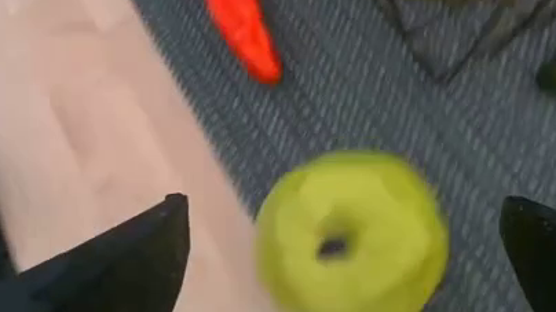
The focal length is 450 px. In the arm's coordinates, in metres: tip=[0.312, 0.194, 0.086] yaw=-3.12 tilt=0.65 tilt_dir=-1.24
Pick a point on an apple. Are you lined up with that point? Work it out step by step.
Apple: pixel (353, 245)
Going straight down, the gripper lands at: (367, 221)
Offset right in the picture ≈ -0.004 m
Offset up in the picture ≈ -0.007 m
Picture right, in the arm's axes = (cos(yaw), sin(yaw)) = (cos(-3.12), sin(-3.12)) = (-1.000, -0.022)
Picture up, in the arm's axes = (-sin(yaw), cos(yaw)) = (0.022, -1.000)
Move = offset right * picture right + offset up * picture up = -0.004 * (-1.000, -0.022) + (-0.007) * (0.022, -1.000) = (0.004, 0.007) m
New position = tip + move = (0.312, 0.194) + (0.004, 0.007) = (0.316, 0.201) m
Distance to move = sqrt(0.004^2 + 0.007^2) = 0.008 m
Lined up (within 0.02 m)? 0.008 < 0.02, so yes
